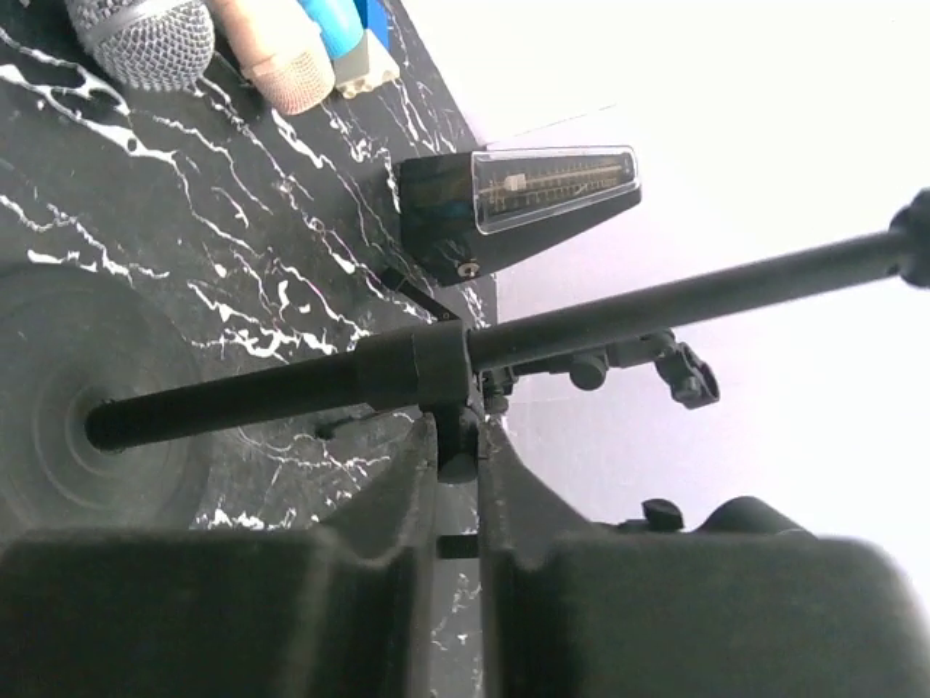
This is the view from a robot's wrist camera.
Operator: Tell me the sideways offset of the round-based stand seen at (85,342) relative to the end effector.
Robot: left: 5.0 in
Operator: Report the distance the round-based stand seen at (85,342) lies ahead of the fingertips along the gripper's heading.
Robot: about 1.7 in
